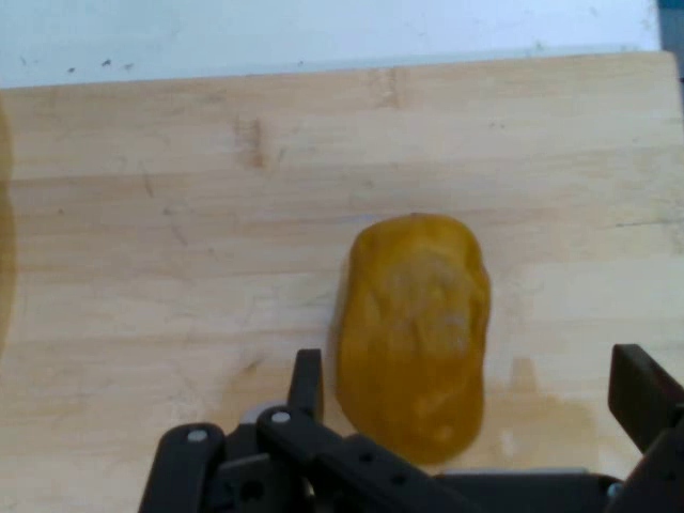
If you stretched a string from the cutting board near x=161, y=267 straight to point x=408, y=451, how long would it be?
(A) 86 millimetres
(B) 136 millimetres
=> B
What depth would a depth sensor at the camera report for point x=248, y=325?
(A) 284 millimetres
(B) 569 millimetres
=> A
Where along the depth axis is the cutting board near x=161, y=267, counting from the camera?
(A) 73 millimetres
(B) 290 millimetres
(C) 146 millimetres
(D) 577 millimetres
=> B
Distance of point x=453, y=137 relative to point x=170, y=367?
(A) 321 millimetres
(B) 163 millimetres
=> B
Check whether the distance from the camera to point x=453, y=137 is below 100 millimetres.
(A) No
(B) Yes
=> A
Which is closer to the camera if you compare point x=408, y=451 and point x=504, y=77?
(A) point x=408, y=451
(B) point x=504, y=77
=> A
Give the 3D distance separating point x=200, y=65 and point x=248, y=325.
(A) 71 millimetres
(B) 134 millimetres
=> B
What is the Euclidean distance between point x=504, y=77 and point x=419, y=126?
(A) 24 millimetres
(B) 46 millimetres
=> B
